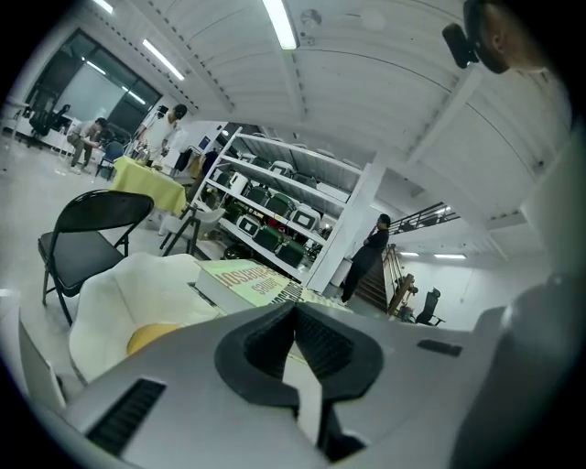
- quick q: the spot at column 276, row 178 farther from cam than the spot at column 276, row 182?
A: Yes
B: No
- B
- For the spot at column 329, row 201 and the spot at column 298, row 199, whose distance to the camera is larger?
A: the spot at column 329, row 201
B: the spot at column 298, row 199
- B
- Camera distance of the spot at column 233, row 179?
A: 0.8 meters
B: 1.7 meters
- B
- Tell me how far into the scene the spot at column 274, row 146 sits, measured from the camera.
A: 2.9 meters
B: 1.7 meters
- B
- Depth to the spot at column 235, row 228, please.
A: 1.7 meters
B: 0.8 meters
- A
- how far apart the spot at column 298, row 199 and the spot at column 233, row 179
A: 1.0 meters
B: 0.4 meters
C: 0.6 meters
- A
